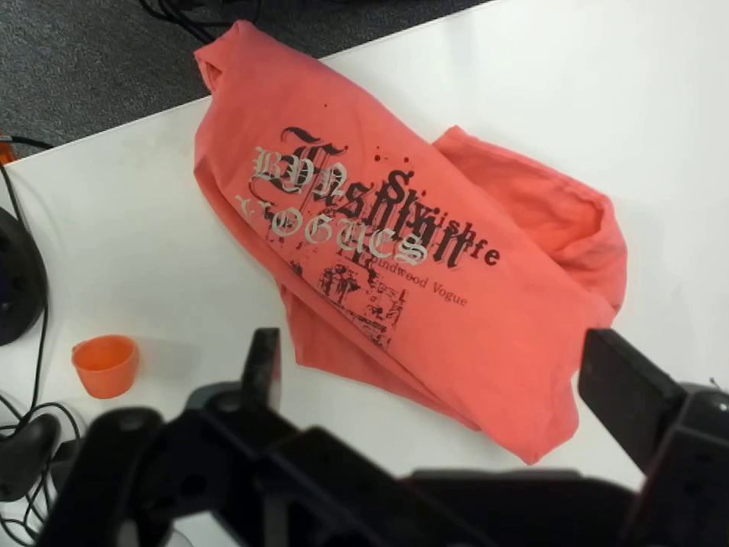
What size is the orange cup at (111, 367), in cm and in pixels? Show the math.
Physical size ≈ 5.9 cm
Edge pixels: (74, 367), (138, 367)
Size in pixels = 138 - 74 = 64 px
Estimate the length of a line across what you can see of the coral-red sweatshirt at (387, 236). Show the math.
Physical size ≈ 22.5 cm
Edge pixels: (324, 370), (432, 143)
Size in pixels = √((432 - 324)² + (370 - 143)²) = 251 px
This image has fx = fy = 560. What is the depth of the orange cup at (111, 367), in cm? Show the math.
Depth = focal length · physical size / size in pixels = 560 · 5.9 / 64 = 51.6 cm
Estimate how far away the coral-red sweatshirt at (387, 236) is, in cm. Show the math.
Depth = focal length · physical size / size in pixels = 560 · 22.5 / 251 = 50.2 cm
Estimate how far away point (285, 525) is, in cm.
9.8
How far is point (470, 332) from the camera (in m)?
0.459
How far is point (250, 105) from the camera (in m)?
0.441
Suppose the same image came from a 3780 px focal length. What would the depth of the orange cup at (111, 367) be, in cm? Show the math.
Depth = focal length · physical size / size in pixels = 3780 · 5.9 / 64 = 348.5 cm
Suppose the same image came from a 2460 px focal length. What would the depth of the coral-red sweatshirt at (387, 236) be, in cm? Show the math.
Depth = focal length · physical size / size in pixels = 2460 · 22.5 / 251 = 220.5 cm
